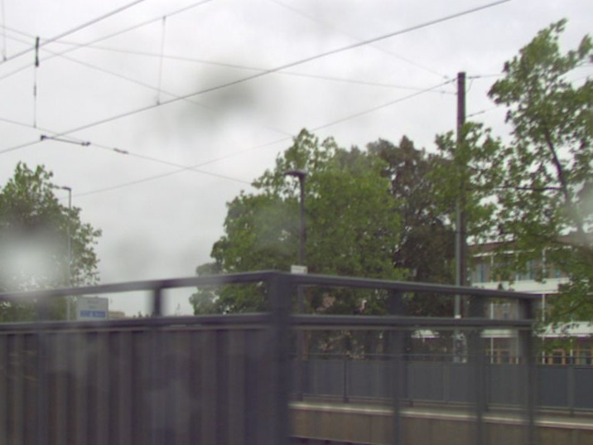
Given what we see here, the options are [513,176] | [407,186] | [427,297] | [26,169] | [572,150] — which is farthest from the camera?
[26,169]

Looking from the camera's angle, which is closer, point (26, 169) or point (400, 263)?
point (400, 263)

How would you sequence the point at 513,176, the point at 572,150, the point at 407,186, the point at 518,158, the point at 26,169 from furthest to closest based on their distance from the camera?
the point at 26,169
the point at 407,186
the point at 572,150
the point at 513,176
the point at 518,158

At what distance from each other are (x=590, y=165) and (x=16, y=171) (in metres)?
31.6

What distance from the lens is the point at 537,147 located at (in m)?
30.5

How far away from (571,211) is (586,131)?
10.5ft

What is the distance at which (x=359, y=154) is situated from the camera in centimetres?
4258

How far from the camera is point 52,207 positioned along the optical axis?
5113 centimetres

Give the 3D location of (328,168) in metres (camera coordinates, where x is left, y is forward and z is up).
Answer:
(-1.11, 32.62, 1.95)

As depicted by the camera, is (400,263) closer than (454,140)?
No

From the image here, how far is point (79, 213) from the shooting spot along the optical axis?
169 feet

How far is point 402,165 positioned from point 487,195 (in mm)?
12918

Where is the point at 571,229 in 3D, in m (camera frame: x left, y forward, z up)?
(-9.40, 30.79, -0.37)

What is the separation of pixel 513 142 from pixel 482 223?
17.3ft

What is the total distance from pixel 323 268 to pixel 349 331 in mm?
8254

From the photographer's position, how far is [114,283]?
4334cm

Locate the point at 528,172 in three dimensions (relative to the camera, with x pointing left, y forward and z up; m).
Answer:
(-7.45, 28.99, 1.48)

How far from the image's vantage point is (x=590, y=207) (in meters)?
28.4

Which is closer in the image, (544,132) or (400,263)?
(544,132)

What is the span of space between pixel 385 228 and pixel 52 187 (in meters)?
24.3

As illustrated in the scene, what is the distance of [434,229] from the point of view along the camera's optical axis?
40.8m

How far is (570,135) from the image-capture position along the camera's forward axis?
2843 cm

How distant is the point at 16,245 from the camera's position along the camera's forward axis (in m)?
44.3
